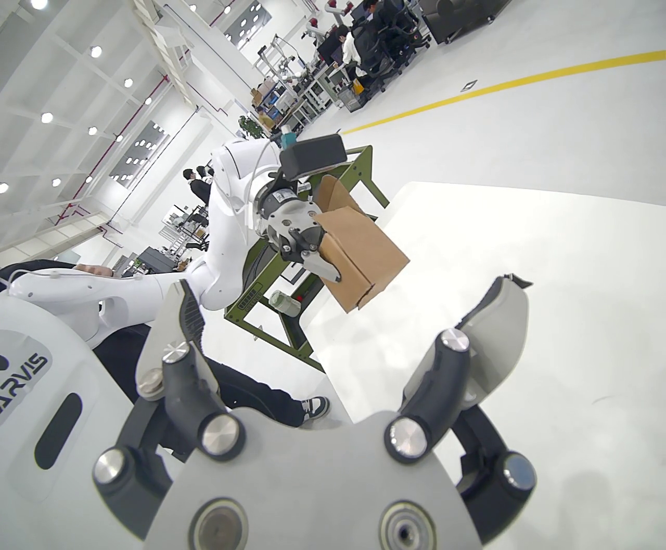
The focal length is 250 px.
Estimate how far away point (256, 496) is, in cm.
5.1
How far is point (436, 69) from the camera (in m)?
3.01
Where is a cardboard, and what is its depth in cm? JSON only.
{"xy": [366, 258], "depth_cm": 29.0}
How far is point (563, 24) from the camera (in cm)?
164.7
